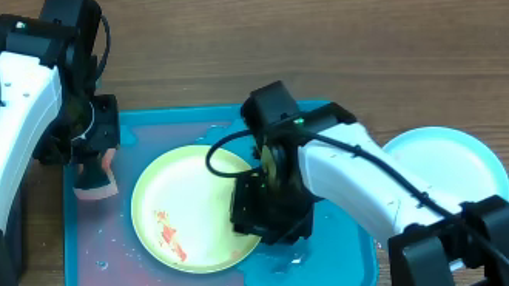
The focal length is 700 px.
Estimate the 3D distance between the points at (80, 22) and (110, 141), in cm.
13.4
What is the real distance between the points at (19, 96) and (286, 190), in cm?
32.4
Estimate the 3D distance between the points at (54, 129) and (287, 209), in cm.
27.6
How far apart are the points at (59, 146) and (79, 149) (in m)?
0.02
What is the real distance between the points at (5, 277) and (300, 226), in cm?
43.3
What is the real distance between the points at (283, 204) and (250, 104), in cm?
11.9
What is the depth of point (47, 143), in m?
0.79
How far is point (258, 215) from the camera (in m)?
0.84
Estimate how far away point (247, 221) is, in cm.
83.9
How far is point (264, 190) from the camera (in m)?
0.81
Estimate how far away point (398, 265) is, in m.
0.52
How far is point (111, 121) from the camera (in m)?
0.79
